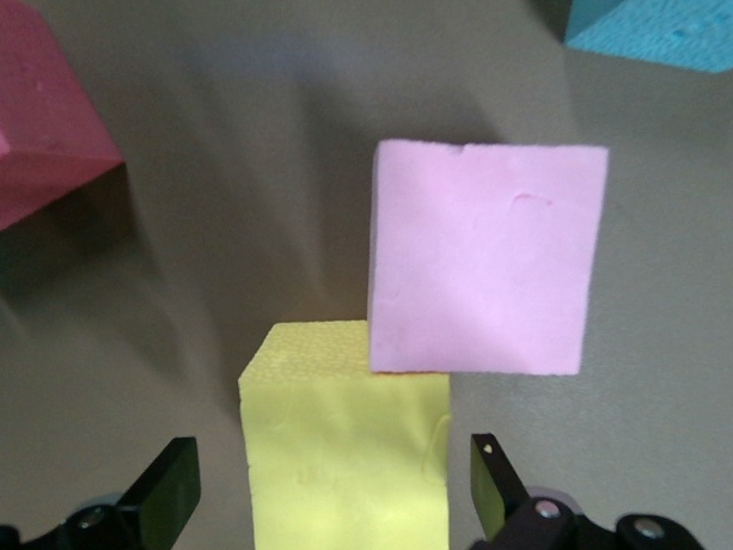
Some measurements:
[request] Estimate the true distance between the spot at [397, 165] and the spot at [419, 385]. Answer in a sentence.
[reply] The straight-line distance between the spot at [397, 165] and the spot at [419, 385] is 6.0 cm.
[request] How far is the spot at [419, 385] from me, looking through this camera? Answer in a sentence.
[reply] From the viewpoint of this photo, the spot at [419, 385] is 12.9 cm away.
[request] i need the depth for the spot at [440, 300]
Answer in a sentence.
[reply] The z-distance from the camera to the spot at [440, 300] is 12.5 cm.
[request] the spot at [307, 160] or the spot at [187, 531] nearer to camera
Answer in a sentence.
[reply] Checking the spot at [307, 160] against the spot at [187, 531], the one with less depth is the spot at [307, 160].
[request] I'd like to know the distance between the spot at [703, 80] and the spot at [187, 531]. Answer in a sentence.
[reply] The distance separating the spot at [703, 80] and the spot at [187, 531] is roughly 27.8 cm.
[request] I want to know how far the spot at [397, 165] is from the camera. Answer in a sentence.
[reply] In this image, the depth of the spot at [397, 165] is roughly 11.8 cm.
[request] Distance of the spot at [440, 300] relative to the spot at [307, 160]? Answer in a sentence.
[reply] The spot at [307, 160] and the spot at [440, 300] sit about 8.2 cm from each other.
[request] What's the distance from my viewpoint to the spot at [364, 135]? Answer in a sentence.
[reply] From the lens, the spot at [364, 135] is about 17.2 cm away.
